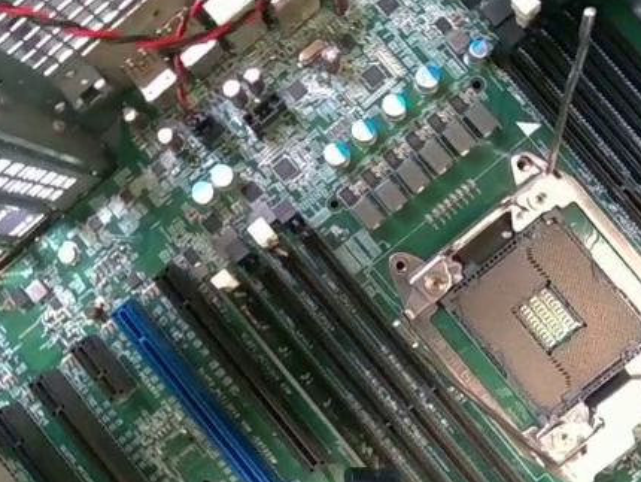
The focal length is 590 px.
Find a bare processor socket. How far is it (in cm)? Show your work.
Pixel: (550, 324)
Endpoints: (473, 225), (637, 427)
Apparent size = √((637 − 473)² + (427 − 225)²) = 260 px
Actual size ≈ 8.7 cm
Depth = focal length × actual size / apparent size = 590 × 8.7 / 260 = 19.7 cm
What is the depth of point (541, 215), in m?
0.205
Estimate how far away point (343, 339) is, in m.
0.212
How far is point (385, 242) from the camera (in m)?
0.213
